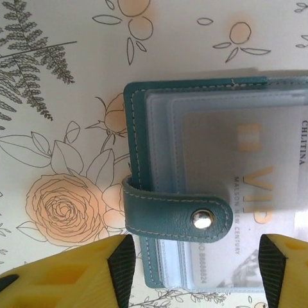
my fingertips and the credit cards at (247, 166), less than 0.09 m apart? True or false?
true
from the fingertips, is the card holder at (133, 142) under 0.06 m away
True or false?
true
